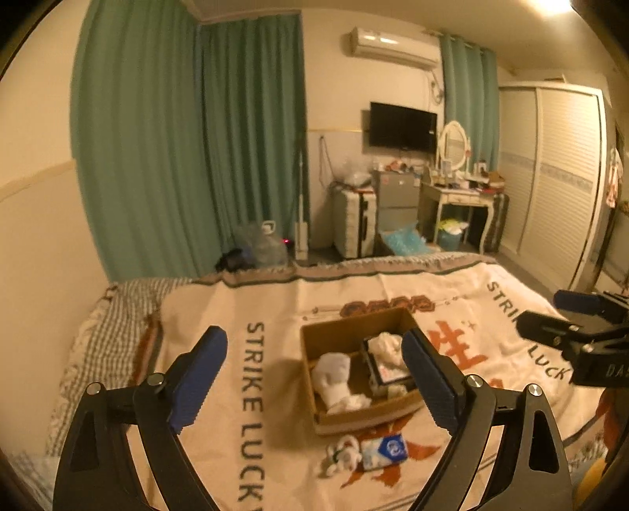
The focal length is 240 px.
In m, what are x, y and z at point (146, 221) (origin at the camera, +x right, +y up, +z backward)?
(-0.851, 0.218, -1.023)

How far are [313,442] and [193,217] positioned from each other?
169.4cm

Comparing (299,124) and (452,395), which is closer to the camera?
(452,395)

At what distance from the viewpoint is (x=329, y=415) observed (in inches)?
11.38

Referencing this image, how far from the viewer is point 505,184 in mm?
2008

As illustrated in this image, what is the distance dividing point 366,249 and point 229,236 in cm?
131.2

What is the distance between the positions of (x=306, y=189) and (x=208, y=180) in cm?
92.3

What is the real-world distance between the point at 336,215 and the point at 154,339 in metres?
1.842

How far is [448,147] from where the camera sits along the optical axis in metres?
1.984

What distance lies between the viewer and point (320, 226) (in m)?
2.333

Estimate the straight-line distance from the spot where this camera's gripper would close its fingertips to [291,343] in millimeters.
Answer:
417

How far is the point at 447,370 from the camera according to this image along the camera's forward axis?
7.6 cm

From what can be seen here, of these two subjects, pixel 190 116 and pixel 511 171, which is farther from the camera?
pixel 511 171

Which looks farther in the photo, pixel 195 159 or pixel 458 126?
pixel 458 126

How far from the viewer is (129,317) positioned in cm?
56.2

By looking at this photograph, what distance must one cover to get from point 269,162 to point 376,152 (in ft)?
3.261

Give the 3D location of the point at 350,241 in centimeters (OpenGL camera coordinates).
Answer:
(31.8, 18.9, -201.7)

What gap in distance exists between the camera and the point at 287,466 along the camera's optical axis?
0.978ft

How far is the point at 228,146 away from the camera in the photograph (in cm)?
192.1

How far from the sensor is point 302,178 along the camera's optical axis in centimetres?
214.6

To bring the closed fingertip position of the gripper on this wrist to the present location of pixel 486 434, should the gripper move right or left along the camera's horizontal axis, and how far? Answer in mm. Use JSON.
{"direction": "right", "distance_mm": 54}

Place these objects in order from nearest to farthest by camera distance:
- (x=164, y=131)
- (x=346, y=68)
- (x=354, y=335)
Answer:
(x=354, y=335), (x=164, y=131), (x=346, y=68)

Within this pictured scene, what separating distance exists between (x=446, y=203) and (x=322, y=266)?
174.7 centimetres

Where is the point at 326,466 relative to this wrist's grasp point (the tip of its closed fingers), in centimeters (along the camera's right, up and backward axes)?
(2.4, -29.7, -16.5)

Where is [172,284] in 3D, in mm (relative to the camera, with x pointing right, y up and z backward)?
(-442, -64, -676)

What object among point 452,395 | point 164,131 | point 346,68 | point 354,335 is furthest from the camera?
point 346,68

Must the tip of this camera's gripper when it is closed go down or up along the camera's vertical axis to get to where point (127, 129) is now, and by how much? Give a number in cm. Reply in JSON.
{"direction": "up", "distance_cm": 66.1}
